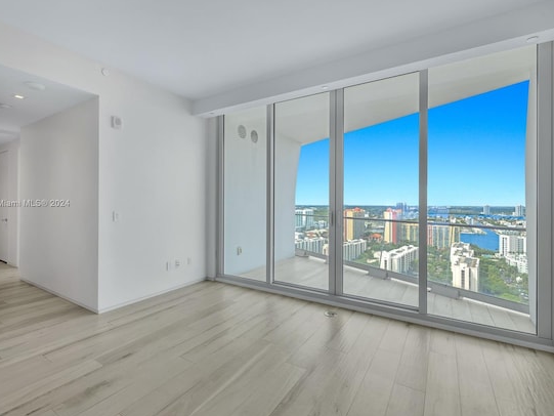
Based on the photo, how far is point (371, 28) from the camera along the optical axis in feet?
8.50

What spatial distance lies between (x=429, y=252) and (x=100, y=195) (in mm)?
3695

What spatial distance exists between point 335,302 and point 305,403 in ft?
5.89

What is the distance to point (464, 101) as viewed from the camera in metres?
2.90

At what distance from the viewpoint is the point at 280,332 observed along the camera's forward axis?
2796mm

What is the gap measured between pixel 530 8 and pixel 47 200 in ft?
18.6

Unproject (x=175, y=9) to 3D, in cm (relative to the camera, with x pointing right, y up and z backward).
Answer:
(-85, 165, -229)

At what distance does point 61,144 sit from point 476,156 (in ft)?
16.1

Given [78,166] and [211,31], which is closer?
[211,31]

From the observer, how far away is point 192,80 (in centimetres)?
362

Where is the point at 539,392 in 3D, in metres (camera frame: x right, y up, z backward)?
(1.75, -1.24, -1.97)

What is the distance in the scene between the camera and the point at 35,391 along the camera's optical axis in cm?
185

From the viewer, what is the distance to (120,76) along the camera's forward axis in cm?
336

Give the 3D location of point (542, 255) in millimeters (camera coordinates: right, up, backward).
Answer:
(2302, -412, -2547)

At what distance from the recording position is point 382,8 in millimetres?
2338

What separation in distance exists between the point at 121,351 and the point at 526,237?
379 centimetres

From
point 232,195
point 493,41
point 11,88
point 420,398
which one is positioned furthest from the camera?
point 232,195

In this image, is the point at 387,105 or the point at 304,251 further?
the point at 304,251

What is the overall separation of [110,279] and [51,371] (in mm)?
1283

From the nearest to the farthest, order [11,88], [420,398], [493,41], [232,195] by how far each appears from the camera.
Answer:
[420,398] < [493,41] < [11,88] < [232,195]

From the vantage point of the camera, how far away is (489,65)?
2780 mm

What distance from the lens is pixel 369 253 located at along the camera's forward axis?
344 cm

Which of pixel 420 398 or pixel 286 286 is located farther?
pixel 286 286
